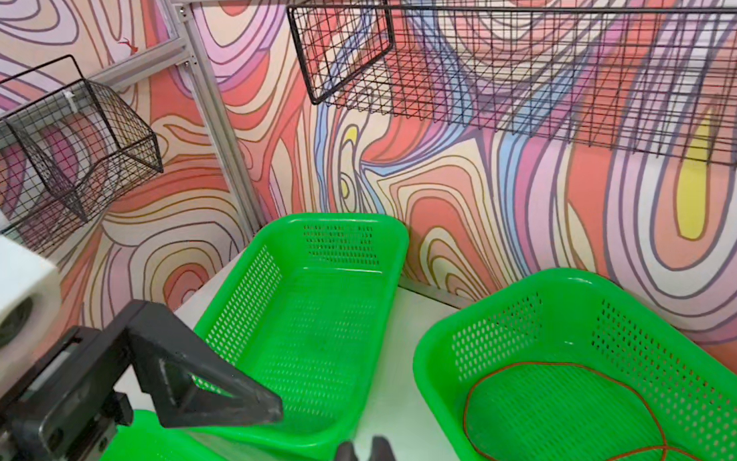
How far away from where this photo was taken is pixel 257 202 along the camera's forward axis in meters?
0.953

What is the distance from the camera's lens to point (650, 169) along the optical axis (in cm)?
47.5

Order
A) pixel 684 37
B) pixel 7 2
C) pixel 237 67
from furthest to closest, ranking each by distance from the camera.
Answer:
pixel 237 67
pixel 7 2
pixel 684 37

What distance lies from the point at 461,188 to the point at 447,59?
0.171 meters

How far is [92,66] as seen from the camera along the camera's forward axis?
0.670m

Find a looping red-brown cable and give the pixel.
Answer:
(606, 455)

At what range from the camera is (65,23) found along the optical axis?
0.629m

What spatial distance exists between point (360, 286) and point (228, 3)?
1.568ft

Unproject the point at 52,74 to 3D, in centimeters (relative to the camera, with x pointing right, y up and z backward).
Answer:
(-45.8, 21.3, -63.0)

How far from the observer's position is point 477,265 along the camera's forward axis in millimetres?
687

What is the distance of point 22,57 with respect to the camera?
1.958 feet

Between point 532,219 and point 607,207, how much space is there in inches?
3.64

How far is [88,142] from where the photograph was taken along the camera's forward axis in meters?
0.674

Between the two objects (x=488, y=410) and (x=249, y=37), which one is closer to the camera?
(x=488, y=410)

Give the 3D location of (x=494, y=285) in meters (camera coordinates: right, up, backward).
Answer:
(0.188, -0.075, -0.687)

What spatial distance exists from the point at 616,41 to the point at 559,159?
13.5 cm

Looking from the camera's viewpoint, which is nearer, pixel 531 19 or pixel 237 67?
pixel 531 19

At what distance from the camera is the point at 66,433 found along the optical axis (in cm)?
18.2
